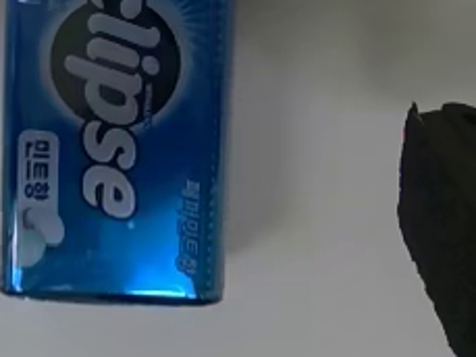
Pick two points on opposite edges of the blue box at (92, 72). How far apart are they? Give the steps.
Actual size ≈ 3.6 cm
Endpoints: (6, 69), (227, 78)
Size in the image = √((227 - 6)² + (78 - 69)²) = 221 px
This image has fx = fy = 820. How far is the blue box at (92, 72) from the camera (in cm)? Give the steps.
Distance from the camera = focal length × actual size / size in the image = 820 × 3.6 / 221 = 13.4 cm
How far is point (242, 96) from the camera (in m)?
0.159
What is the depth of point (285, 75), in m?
0.158
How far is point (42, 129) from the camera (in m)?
0.133
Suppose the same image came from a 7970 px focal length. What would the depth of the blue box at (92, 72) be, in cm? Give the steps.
Distance from the camera = focal length × actual size / size in the image = 7970 × 3.6 / 221 = 129.8 cm
